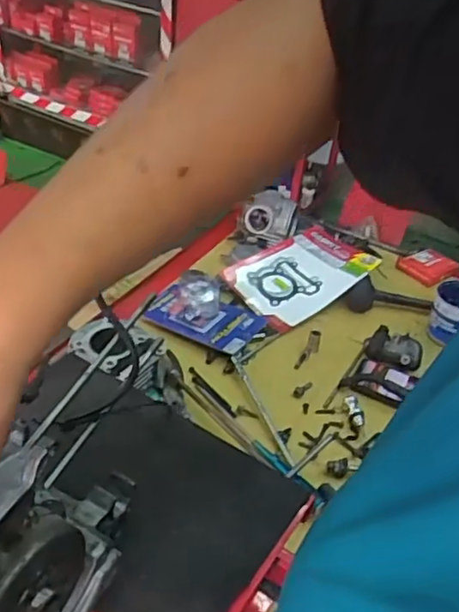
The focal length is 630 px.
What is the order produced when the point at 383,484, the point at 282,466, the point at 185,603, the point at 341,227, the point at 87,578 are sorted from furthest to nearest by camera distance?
the point at 341,227
the point at 282,466
the point at 185,603
the point at 87,578
the point at 383,484

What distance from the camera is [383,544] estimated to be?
0.31m

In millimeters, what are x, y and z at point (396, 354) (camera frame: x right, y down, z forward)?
(293, 85, 1091)

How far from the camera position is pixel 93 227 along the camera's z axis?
29.2 centimetres

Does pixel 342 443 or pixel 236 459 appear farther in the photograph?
pixel 342 443

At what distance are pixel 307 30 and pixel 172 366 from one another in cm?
73.3

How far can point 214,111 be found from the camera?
31.1 cm

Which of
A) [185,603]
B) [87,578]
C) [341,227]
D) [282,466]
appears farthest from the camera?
[341,227]

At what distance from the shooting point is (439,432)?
308 mm

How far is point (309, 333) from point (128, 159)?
87.1 cm

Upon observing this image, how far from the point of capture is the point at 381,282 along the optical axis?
135.1 cm

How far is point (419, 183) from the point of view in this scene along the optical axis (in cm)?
37.1

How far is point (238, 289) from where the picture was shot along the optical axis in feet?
3.96

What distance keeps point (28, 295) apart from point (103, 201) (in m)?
0.06

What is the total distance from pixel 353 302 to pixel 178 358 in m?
0.39

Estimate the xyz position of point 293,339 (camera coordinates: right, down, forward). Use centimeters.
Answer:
(11.6, 6.1, 112.2)

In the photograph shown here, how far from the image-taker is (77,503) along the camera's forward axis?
1.865ft

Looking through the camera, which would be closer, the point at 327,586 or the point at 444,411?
the point at 444,411

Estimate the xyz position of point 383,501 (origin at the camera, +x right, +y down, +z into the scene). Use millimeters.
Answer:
(83, 105, 333)

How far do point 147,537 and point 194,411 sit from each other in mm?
333

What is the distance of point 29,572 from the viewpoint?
41.2 cm

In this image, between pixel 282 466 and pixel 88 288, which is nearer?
pixel 88 288

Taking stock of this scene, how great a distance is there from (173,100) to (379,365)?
0.84m
